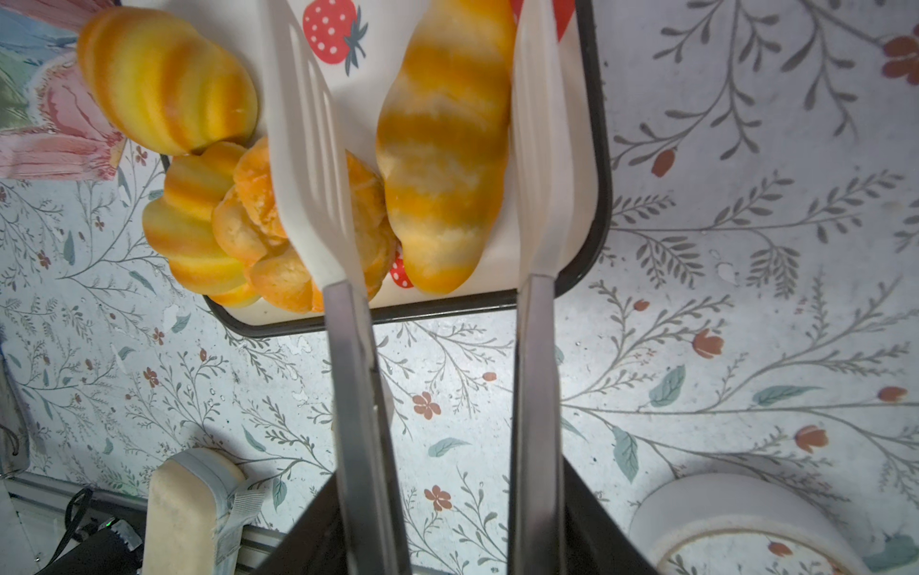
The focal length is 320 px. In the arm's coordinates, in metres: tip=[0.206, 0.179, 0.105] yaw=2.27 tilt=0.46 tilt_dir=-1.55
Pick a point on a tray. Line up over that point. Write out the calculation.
Tray: pixel (231, 28)
Where the gripper would land: (512, 347)
Gap right in the image ≈ -0.171 m
Gap up in the image ≈ 0.171 m
Image right, in the arm's axes = (cos(yaw), sin(yaw)) = (cos(2.27), sin(2.27)) = (-0.644, 0.765)
Image up, in the arm's axes = (-sin(yaw), cos(yaw)) = (-0.765, -0.644)
Move = gap right × image right + gap up × image up = -0.171 × (-0.644, 0.765) + 0.171 × (-0.765, -0.644) = (-0.021, -0.241) m
Goal = tip + move = (0.206, 0.179) + (-0.021, -0.241) = (0.185, -0.062) m
Length of the move = √((-0.021)² + (-0.241)²) = 0.242 m
Lined up already (within 0.02 m)? 0.242 ≥ 0.02, so no
